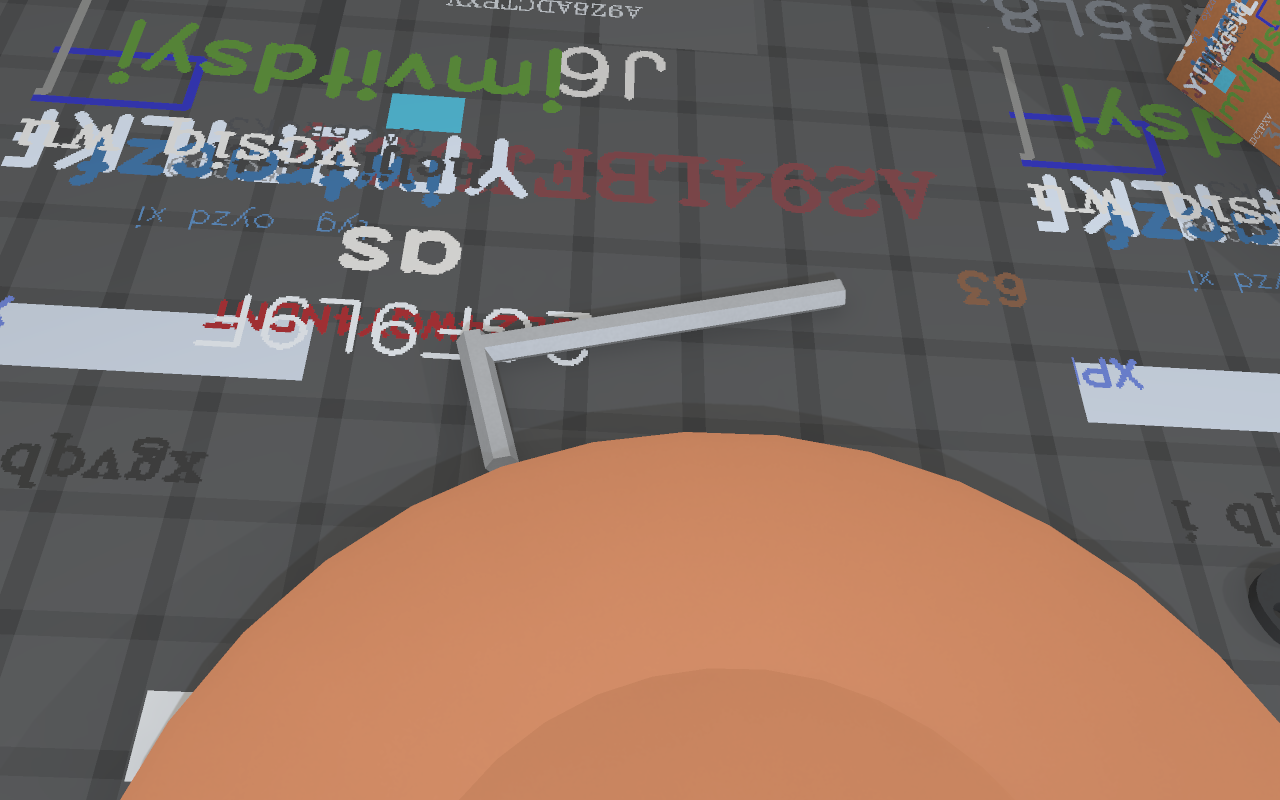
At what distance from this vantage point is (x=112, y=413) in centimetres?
24.6

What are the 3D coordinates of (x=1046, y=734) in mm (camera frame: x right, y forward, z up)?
(72, 213, -59)

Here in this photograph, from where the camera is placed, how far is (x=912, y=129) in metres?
0.32

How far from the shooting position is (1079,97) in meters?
0.33

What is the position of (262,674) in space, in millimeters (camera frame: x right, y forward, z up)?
(-64, 203, -46)

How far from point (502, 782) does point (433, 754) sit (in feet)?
0.04

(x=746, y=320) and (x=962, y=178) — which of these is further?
(x=962, y=178)

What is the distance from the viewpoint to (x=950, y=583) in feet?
0.74

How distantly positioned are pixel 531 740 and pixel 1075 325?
16.0 centimetres

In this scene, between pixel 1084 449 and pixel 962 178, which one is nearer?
pixel 1084 449

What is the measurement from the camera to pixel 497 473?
229 millimetres

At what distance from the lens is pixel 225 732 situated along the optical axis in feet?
0.65

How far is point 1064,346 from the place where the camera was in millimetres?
277

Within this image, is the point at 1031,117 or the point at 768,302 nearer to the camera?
the point at 768,302

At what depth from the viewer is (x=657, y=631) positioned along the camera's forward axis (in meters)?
0.22

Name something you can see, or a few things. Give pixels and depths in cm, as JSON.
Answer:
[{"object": "hex key", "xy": [607, 332], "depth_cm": 26.2}]

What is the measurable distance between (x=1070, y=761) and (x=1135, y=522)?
0.202 feet

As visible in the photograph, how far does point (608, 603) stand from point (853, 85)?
17.3cm
